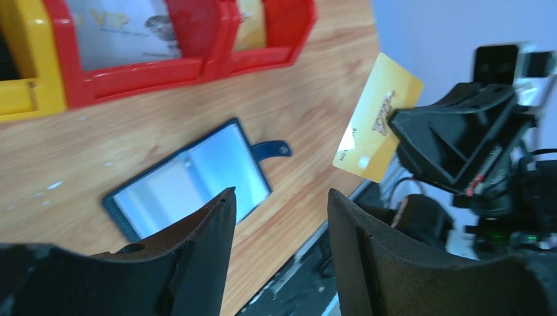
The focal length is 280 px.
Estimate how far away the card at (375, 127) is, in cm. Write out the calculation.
True size ≈ 8.1 cm
Endpoints: (356, 174), (402, 67)
Size in pixels = √((402 − 356)² + (174 − 67)²) = 116 px
Depth = focal length × true size ÷ size in pixels = 280 × 8.1 ÷ 116 = 19.6 cm
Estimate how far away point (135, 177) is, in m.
0.245
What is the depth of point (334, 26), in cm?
46.5
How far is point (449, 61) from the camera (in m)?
0.558
